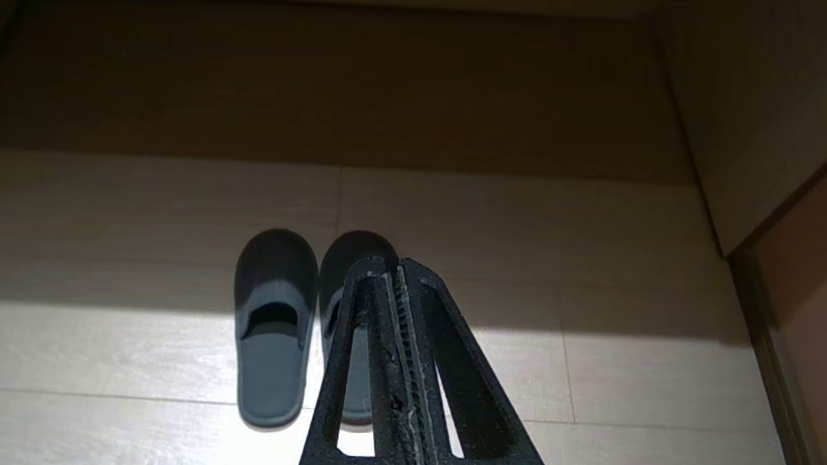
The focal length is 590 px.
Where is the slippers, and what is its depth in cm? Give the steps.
Position in the image: (273, 331)
Endpoints: (270, 429), (278, 228)
Size in pixels = √((278 − 270)² + (429 − 228)²) = 201 px
Actual size ≈ 27.3 cm
Depth = focal length × actual size ÷ size in pixels = 590 × 27.3 ÷ 201 = 80.1 cm
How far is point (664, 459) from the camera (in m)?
0.704
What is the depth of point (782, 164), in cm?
72.8
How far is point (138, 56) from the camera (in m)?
1.020
